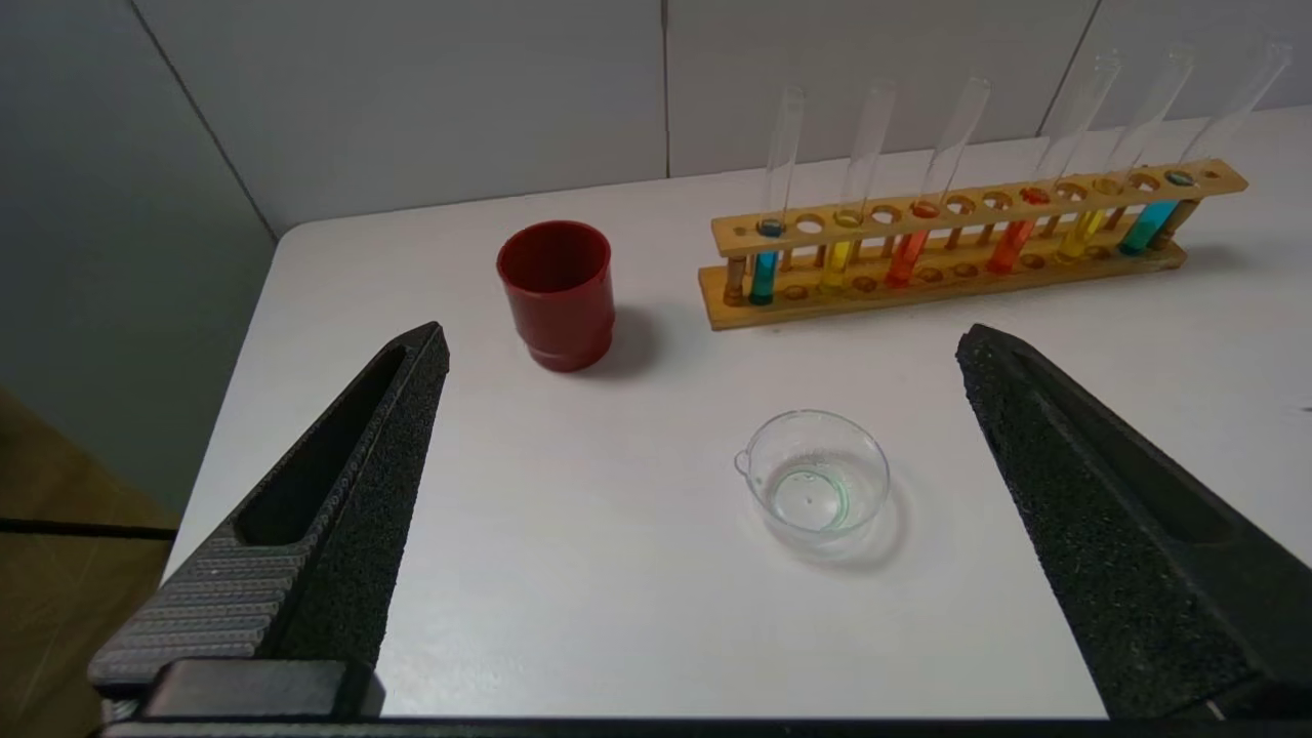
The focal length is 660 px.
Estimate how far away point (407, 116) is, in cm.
59.3
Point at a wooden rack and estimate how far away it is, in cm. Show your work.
Pixel: (954, 275)
Edge pixels: (699, 276), (1187, 215)
Size in pixels = √((1187 - 699)² + (276 - 215)²) = 492 px
Real size ≈ 39.4 cm
Depth = focal length × real size / size in pixels = 660 × 39.4 / 492 = 52.9 cm
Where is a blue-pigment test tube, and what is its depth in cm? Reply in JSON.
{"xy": [772, 223], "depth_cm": 47.8}
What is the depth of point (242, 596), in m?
0.069
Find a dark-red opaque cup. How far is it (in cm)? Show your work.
Pixel: (554, 259)
Edge pixels: (551, 222), (561, 371)
Size in pixels = √((561 - 551)² + (371 - 222)²) = 149 px
Real size ≈ 11.2 cm
Depth = focal length × real size / size in pixels = 660 × 11.2 / 149 = 49.6 cm
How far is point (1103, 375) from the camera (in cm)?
49.0
